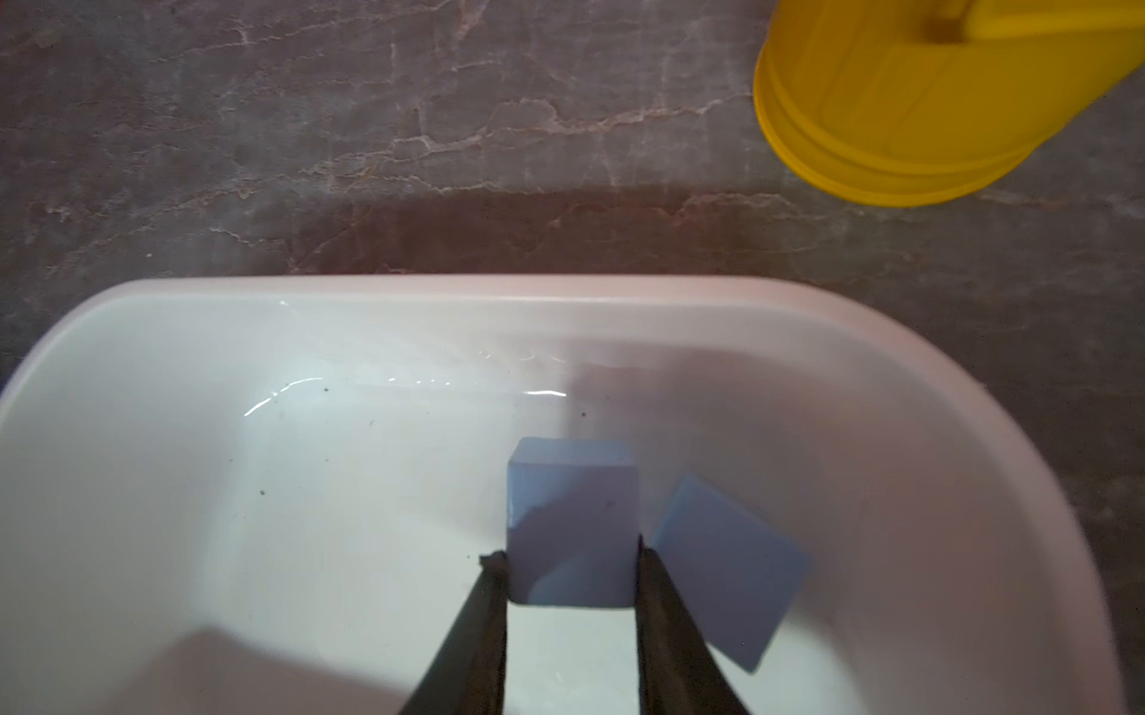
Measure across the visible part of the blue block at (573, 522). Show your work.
Physical size ~ 3.0 cm
Endpoints: (507, 522), (638, 522)
Apparent size = 638 - 507 = 131 px
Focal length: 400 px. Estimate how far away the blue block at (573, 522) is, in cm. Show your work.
Depth = focal length * physical size / apparent size = 400 * 3.0 / 131 = 9.2 cm
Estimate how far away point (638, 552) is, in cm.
9.1
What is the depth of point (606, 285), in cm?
8.1
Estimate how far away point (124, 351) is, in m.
0.122
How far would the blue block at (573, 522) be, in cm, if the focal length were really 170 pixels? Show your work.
Depth = focal length * physical size / apparent size = 170 * 3.0 / 131 = 3.9 cm
